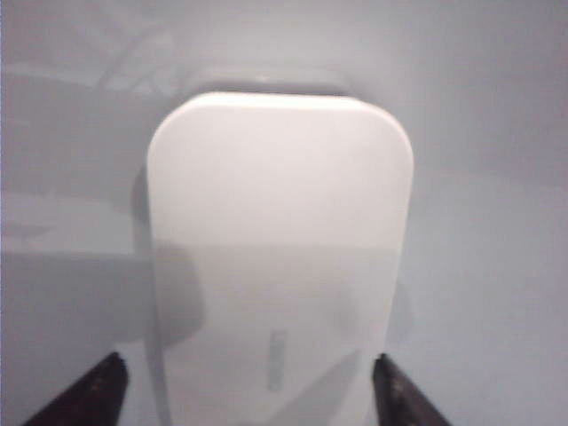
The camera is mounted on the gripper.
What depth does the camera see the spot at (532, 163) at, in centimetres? roughly 13.1 centimetres
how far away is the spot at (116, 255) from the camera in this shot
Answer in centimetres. roughly 12.4 centimetres
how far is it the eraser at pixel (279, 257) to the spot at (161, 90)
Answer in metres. roughly 0.054 metres
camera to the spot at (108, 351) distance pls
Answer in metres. roughly 0.137 metres
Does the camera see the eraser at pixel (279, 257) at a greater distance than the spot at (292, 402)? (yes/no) no
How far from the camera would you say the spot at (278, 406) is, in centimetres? roughly 12.5 centimetres
